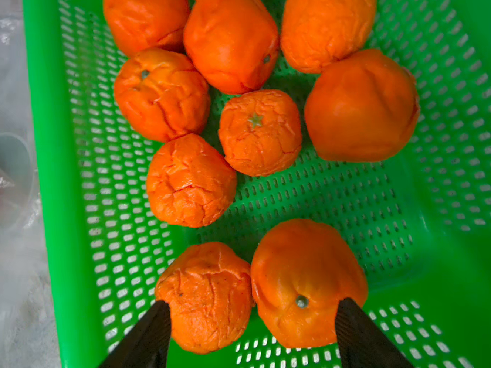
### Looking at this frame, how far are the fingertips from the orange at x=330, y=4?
170 mm

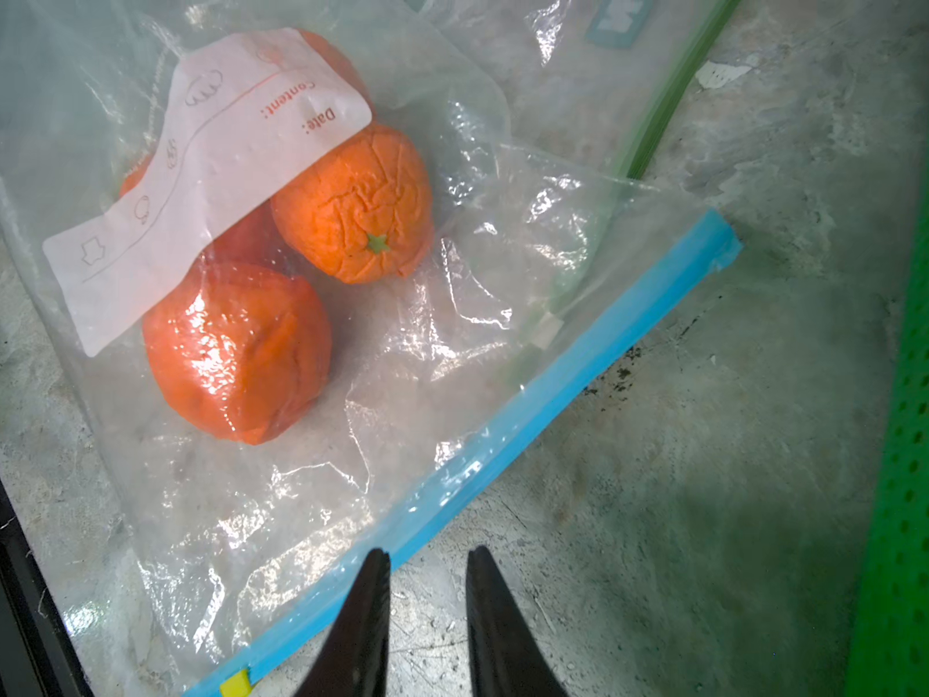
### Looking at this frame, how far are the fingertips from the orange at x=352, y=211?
115 mm

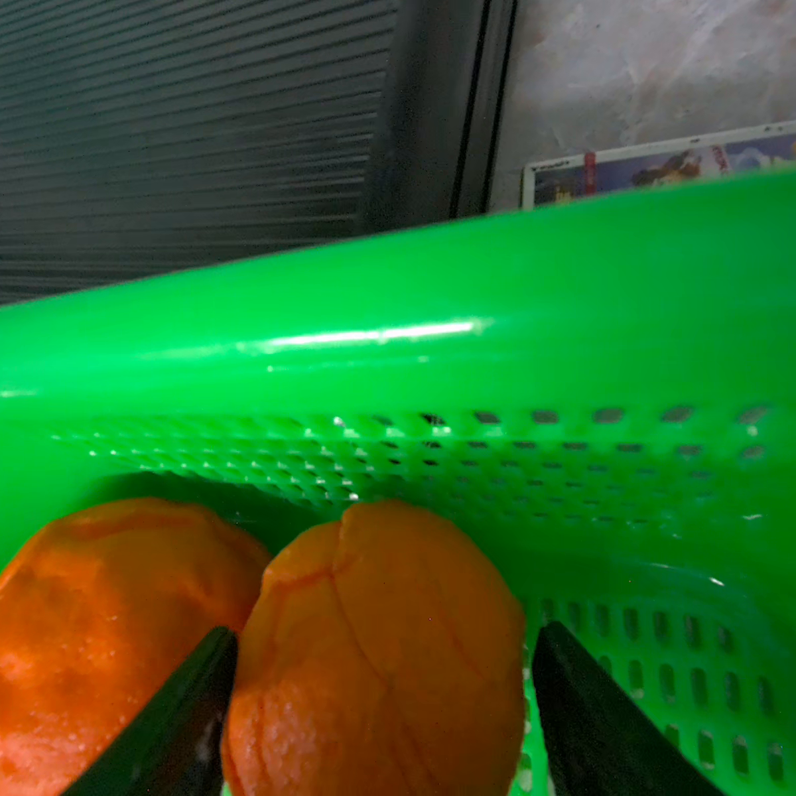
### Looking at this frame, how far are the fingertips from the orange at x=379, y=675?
23 mm

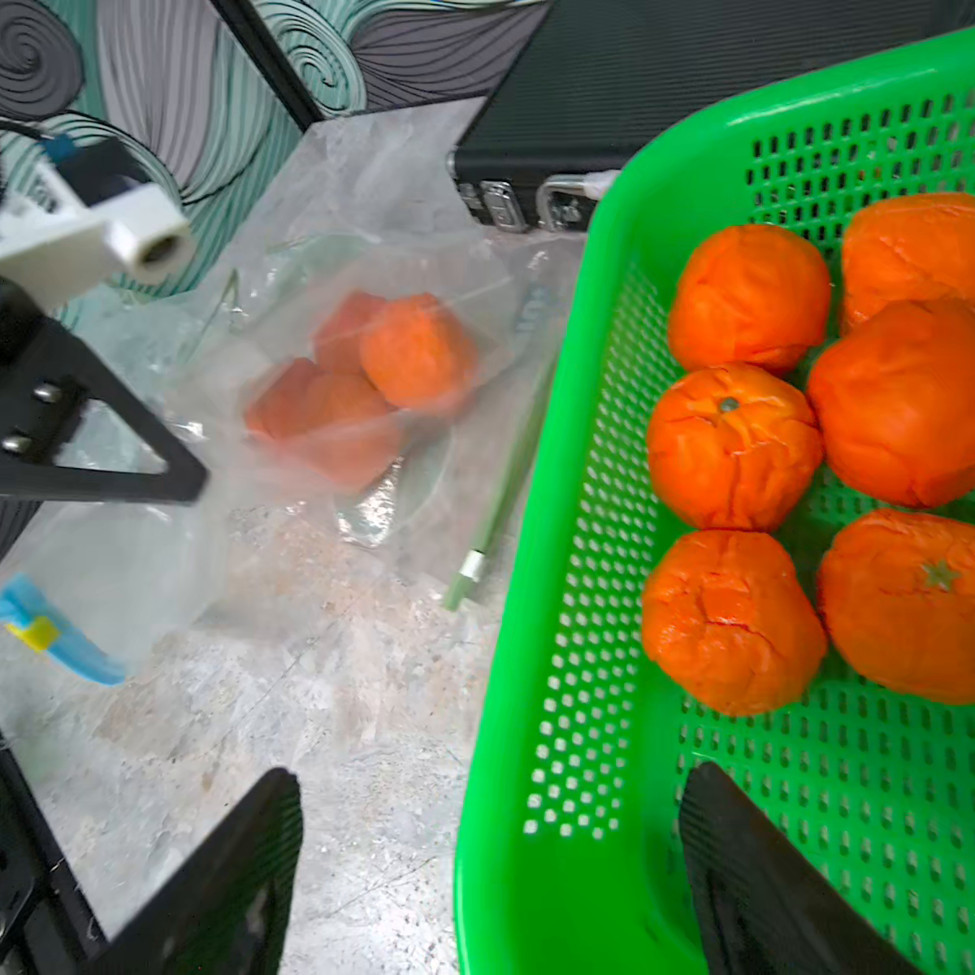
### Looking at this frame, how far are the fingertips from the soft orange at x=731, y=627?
140 mm

